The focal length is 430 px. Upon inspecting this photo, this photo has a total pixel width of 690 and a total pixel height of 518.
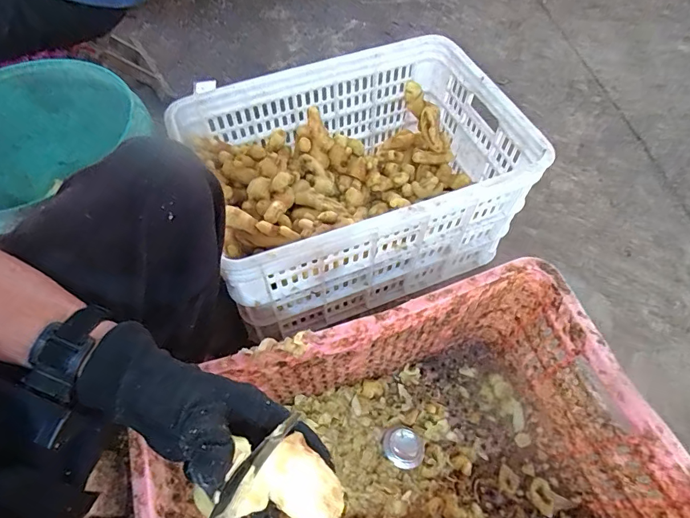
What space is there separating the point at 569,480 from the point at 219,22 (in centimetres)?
140.4

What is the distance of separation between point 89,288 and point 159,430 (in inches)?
5.96

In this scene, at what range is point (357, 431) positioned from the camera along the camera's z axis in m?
0.654

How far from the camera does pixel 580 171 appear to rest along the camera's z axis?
0.978 metres

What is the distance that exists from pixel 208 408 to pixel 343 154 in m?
0.618

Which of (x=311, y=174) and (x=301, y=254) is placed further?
(x=311, y=174)

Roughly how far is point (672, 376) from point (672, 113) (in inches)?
27.66

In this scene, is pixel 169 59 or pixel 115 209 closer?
pixel 115 209

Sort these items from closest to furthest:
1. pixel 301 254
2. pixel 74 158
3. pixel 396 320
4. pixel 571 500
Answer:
pixel 396 320
pixel 301 254
pixel 571 500
pixel 74 158

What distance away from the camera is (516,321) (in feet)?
2.096

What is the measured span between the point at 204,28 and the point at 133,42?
0.204 m

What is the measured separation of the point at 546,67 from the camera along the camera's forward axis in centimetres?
115.5

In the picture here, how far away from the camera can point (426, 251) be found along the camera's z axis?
2.391 ft

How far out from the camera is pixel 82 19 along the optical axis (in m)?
0.805

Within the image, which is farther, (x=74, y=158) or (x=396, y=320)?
(x=74, y=158)

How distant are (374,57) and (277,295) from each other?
460 mm

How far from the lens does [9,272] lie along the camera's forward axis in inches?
13.11

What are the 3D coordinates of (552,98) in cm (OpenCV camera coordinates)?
(53.4, -41.1, 110.2)

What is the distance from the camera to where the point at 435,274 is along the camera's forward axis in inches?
32.07

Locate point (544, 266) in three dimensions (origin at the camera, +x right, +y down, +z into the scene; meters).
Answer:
(0.250, 0.009, 0.538)

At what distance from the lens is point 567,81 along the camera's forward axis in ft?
3.705

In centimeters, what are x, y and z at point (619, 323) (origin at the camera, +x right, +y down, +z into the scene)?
(50.8, 11.9, 79.6)

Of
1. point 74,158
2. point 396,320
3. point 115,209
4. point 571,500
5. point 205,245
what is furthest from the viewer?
point 74,158
